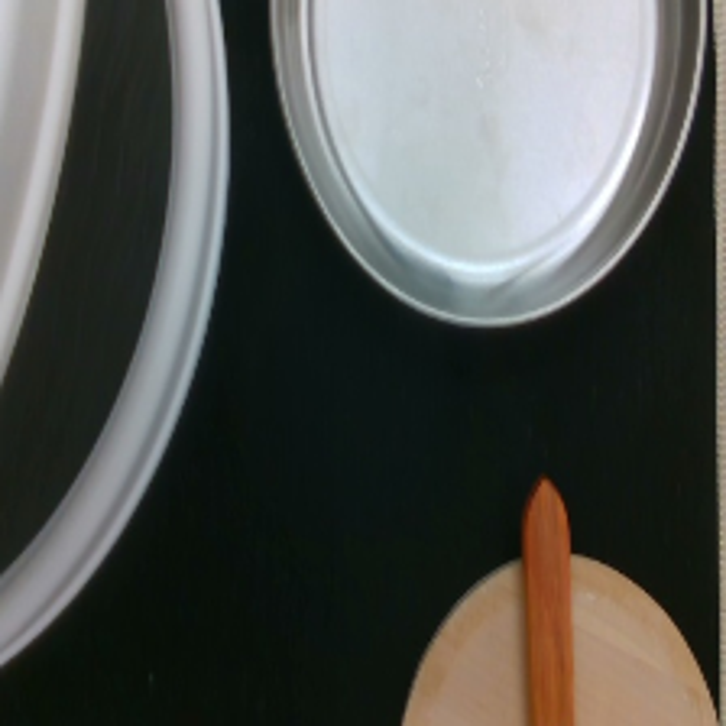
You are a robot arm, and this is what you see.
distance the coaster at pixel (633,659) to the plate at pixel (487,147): 0.15 meters
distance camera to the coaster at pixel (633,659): 0.31 meters
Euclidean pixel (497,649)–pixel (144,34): 0.21 meters
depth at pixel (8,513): 0.31 meters
